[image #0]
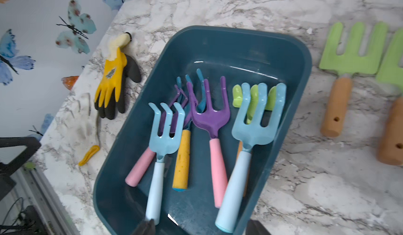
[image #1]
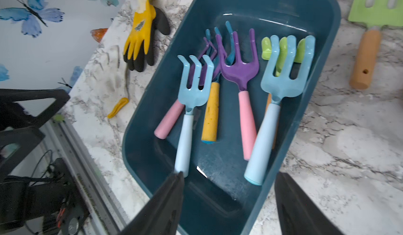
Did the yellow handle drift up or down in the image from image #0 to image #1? up
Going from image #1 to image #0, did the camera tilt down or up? up
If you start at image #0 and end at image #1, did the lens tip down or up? down
